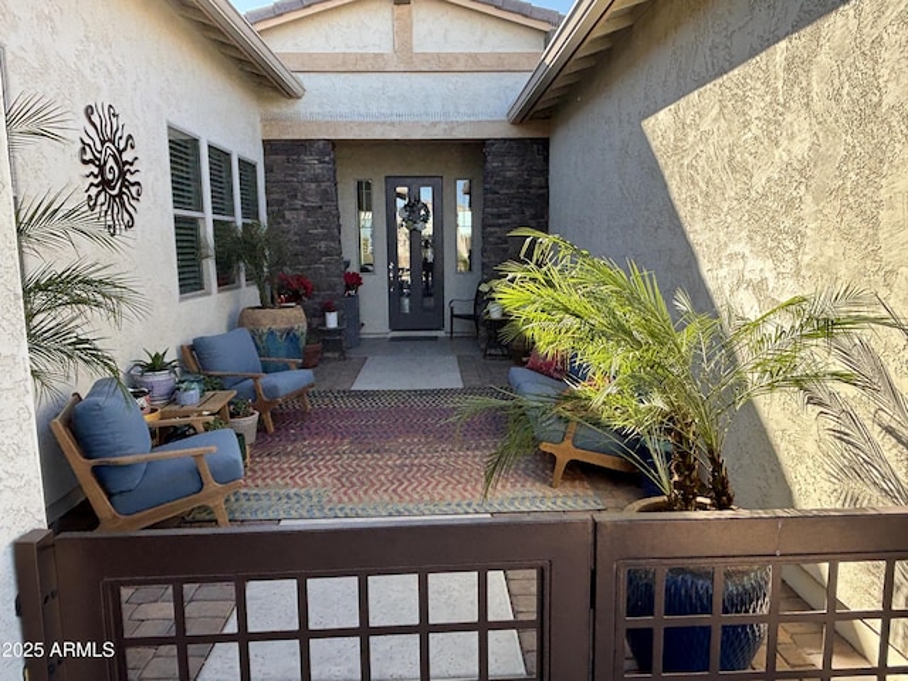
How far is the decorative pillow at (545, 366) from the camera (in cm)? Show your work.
Endpoints: (528, 358), (565, 371)
True size ≈ 35.4 cm
Apparent size = √((565 - 528)² + (371 - 358)²) = 39 px
Focal length ≈ 630 px
Depth = focal length · true size / apparent size = 630 · 35.4 / 39 = 571.8 cm
